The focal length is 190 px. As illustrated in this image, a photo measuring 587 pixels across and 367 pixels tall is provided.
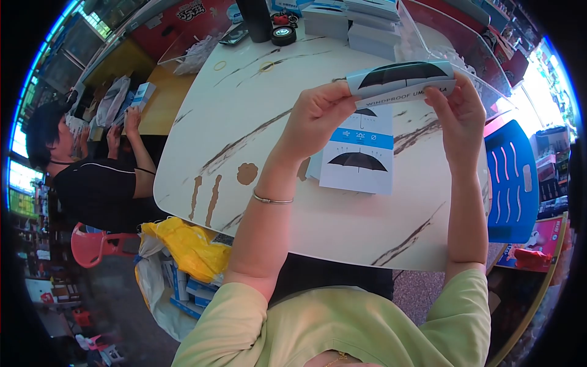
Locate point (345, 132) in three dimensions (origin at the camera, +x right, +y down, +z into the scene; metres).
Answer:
(0.085, -0.089, 0.305)

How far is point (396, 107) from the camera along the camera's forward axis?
1.085 ft

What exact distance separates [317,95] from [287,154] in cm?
7.3

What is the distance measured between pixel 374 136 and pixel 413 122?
119mm

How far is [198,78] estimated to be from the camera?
1.349 ft

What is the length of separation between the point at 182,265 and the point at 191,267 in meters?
0.017

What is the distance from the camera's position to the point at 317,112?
186 mm

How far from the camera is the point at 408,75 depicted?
0.138m

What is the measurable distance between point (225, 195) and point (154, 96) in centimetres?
84.7

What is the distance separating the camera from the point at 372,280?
0.375 meters

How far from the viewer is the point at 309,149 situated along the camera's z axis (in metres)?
0.199

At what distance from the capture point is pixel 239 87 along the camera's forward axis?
382mm

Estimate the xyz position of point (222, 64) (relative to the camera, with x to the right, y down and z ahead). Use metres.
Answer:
(-0.201, -0.332, 0.410)

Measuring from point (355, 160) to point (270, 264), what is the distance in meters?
0.212

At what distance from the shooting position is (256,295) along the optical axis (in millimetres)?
224

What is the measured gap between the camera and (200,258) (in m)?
0.277

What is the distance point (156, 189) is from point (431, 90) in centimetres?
53.7

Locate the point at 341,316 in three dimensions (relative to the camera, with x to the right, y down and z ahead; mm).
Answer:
(64, 183, 208)
